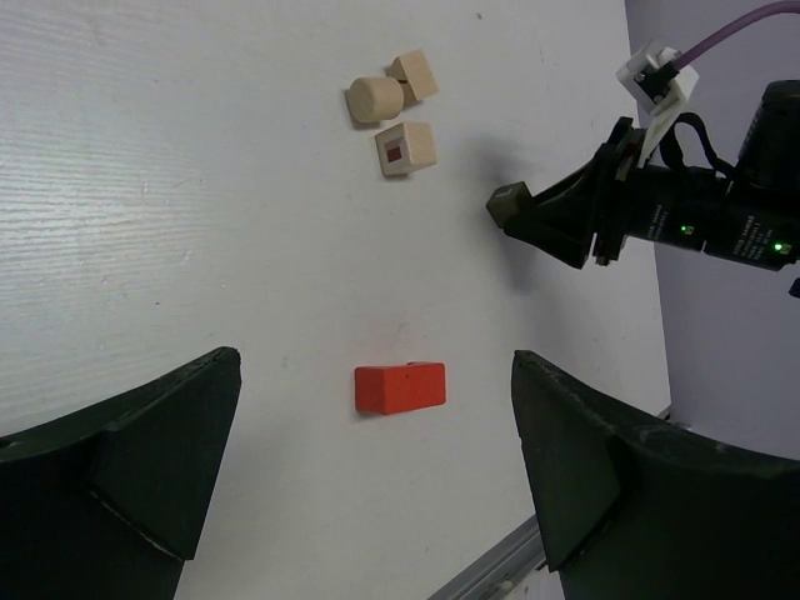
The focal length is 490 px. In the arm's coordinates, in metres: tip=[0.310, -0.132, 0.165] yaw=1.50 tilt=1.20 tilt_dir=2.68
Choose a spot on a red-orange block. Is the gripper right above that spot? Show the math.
Red-orange block: pixel (388, 390)
Where the gripper would land: (181, 367)
Offset right in the image: about 0.121 m
Offset up in the image: about -0.012 m
Image right, in the arm's axes = (cos(yaw), sin(yaw)) = (cos(1.50), sin(1.50)) = (0.071, 0.997)
Image up, in the arm's axes = (-sin(yaw), cos(yaw)) = (-0.997, 0.071)
Move = offset right * image right + offset up * image up = 0.121 * (0.071, 0.997) + (-0.012) * (-0.997, 0.071) = (0.021, 0.120) m
Target = tip + move = (0.310, -0.132) + (0.021, 0.120) = (0.331, -0.012) m
Distance to move = sqrt(0.021^2 + 0.120^2) = 0.122 m
Lined up (within 0.02 m)? 0.122 >= 0.02, so no
